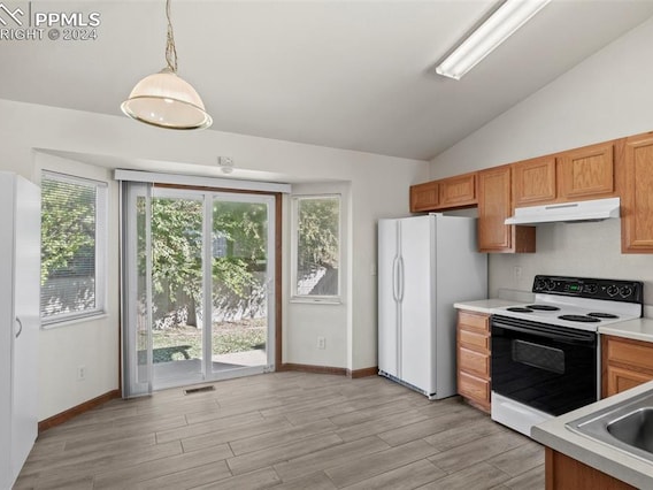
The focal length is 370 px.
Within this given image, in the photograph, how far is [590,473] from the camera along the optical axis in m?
0.91

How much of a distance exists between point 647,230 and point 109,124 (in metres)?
4.16

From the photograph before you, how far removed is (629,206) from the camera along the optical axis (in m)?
2.59

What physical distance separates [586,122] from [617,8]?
2.68ft

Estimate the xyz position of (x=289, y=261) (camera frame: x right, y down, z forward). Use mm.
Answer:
(-463, 207, 4532)

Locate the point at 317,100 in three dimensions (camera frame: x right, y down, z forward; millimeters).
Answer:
(-78, -1303, 3304)

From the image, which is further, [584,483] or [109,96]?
[109,96]

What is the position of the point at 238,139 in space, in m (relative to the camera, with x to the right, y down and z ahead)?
(-0.88, -1.06, 3.67)

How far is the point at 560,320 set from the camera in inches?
105

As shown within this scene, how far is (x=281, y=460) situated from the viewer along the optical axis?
100 inches

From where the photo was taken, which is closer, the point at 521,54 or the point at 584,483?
the point at 584,483

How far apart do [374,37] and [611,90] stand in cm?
200

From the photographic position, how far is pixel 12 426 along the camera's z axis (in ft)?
7.01

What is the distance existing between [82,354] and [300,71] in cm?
317

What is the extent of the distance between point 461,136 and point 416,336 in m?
2.28

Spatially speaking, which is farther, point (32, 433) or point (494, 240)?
point (494, 240)

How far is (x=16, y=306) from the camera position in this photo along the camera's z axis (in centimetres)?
219

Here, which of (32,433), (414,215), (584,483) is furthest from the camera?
(414,215)

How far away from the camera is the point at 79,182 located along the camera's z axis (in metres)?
3.38

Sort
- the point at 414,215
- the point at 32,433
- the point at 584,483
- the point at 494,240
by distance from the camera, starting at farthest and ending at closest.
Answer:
the point at 414,215
the point at 494,240
the point at 32,433
the point at 584,483

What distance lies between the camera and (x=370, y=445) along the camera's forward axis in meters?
2.74

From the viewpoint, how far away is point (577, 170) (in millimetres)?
2905

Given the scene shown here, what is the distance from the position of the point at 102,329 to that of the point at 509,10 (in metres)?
4.25
